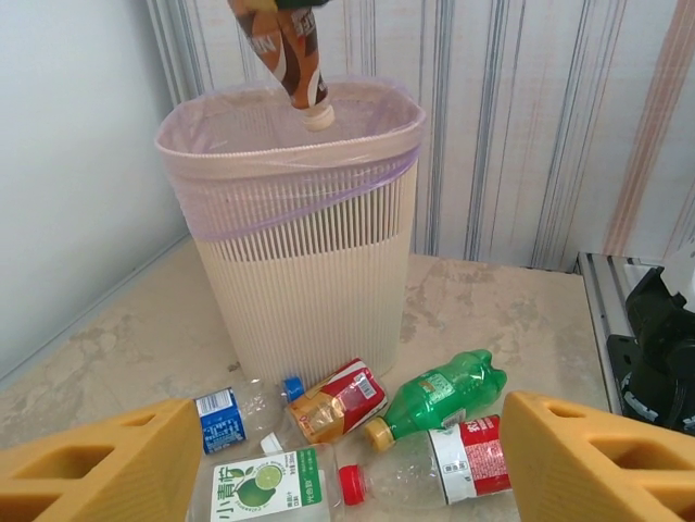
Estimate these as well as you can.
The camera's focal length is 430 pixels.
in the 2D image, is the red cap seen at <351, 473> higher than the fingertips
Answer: no
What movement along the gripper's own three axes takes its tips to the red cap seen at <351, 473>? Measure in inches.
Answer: 0.2 to the right, then 10.4 down, then 7.2 forward
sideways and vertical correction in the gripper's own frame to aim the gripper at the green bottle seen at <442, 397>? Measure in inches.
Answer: 3.7 to the right, then 9.1 down
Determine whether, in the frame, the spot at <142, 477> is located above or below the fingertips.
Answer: below
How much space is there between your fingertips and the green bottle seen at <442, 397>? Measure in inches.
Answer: 13.8
